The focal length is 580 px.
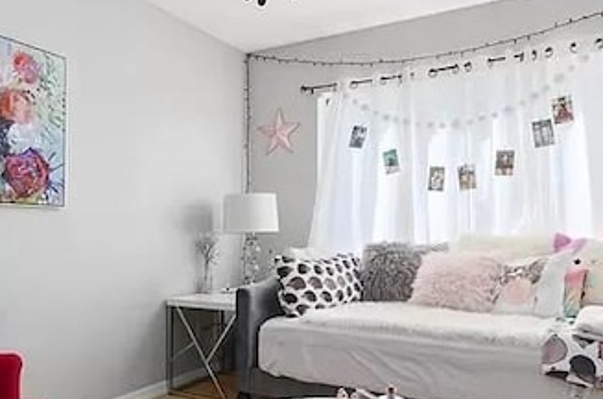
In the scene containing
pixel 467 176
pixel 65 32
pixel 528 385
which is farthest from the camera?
pixel 467 176

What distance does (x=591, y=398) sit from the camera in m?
2.31

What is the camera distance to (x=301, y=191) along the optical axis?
4206 millimetres

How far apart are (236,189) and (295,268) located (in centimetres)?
128

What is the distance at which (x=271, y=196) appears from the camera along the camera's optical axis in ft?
12.4

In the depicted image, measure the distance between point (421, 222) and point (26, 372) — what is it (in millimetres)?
2422

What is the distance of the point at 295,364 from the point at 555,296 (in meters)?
1.32

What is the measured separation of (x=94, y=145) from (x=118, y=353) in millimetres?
1152

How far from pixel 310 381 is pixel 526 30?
7.72 ft

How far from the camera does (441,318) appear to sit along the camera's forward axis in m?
2.88

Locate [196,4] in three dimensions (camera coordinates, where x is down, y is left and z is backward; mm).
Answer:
(-1170, 641, -3484)

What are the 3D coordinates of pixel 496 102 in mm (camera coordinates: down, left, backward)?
(-574, -1148, -3586)

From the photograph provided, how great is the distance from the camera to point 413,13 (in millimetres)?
3770

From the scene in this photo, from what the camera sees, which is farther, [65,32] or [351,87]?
[351,87]

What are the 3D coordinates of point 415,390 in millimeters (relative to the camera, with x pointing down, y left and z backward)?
(852, -501, -2643)

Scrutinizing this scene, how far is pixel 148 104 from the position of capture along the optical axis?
343cm

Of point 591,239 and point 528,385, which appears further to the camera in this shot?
point 591,239

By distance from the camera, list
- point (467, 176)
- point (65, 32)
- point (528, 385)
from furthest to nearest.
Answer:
point (467, 176) → point (65, 32) → point (528, 385)

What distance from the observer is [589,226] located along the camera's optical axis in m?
3.32

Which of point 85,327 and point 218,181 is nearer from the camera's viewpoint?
point 85,327

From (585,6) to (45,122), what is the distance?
2956mm

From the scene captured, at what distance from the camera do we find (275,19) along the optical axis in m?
3.77

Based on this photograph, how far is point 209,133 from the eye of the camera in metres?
3.99
